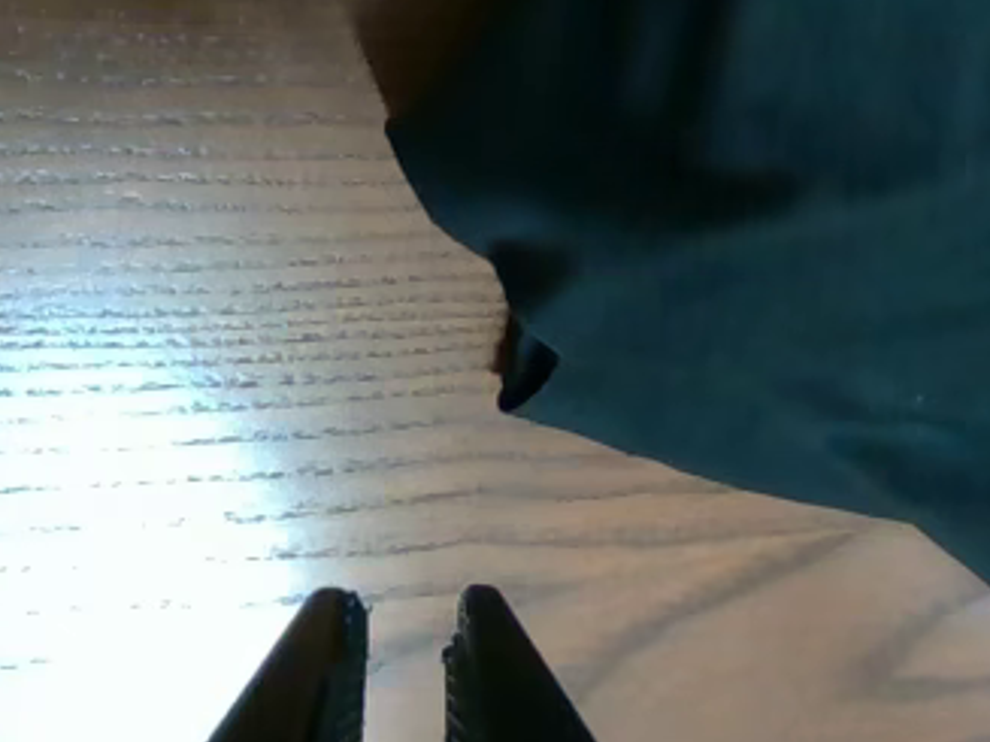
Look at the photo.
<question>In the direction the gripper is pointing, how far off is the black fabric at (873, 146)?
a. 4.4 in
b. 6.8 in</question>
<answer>a.</answer>
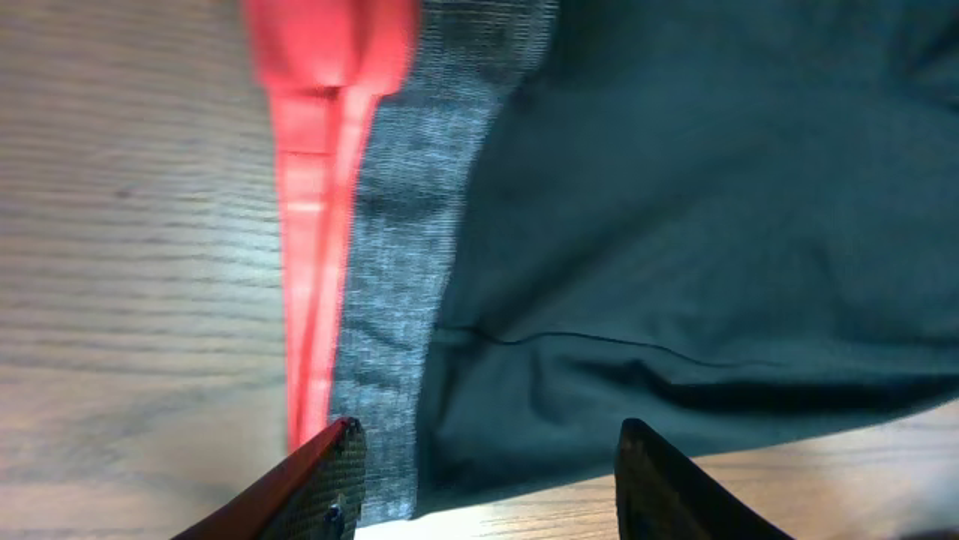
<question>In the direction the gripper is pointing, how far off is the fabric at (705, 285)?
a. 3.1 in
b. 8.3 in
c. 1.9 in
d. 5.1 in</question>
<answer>d.</answer>
